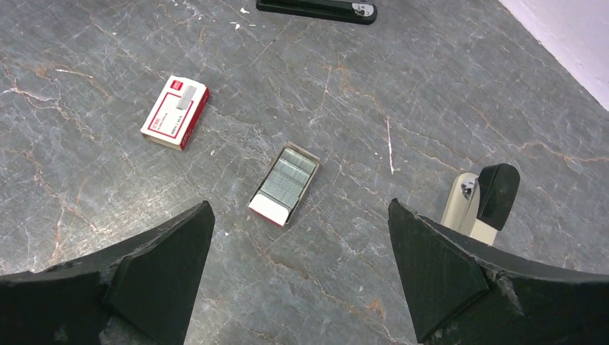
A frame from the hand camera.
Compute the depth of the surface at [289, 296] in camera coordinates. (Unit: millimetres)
Close to 273 millimetres.
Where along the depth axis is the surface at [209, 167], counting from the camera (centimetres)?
Roughly 29.6 centimetres.
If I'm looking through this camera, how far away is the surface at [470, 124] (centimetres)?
Depth: 37.3 centimetres.
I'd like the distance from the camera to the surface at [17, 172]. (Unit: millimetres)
I'd say 263 millimetres.
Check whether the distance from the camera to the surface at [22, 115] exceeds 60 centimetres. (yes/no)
No.
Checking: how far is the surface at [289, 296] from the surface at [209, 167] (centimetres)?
They're about 14.0 centimetres apart.
